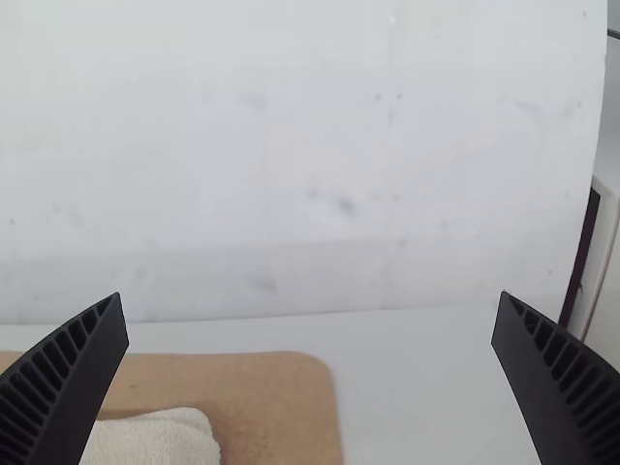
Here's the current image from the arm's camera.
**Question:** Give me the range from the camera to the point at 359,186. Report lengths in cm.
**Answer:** ~75.9 cm.

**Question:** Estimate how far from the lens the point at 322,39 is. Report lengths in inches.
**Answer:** ~25.4 in.

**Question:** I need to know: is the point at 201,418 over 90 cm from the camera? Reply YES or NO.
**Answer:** NO.

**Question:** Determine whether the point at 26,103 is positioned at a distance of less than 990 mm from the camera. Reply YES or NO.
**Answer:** YES.

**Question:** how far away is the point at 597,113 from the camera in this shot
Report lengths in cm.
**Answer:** ~72.5 cm.

